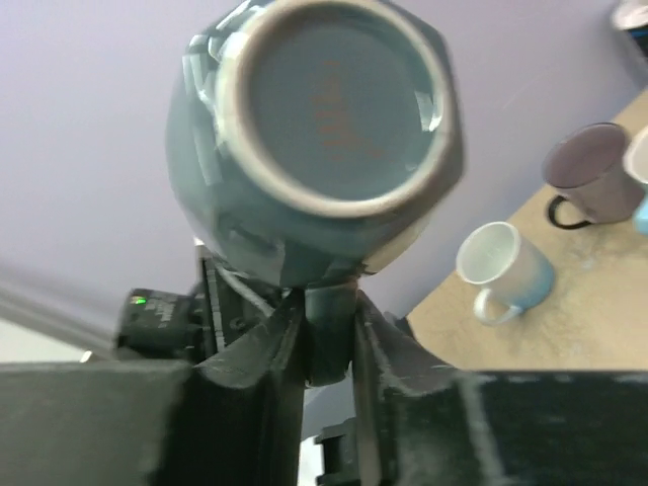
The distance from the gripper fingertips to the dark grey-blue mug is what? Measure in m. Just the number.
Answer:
0.073
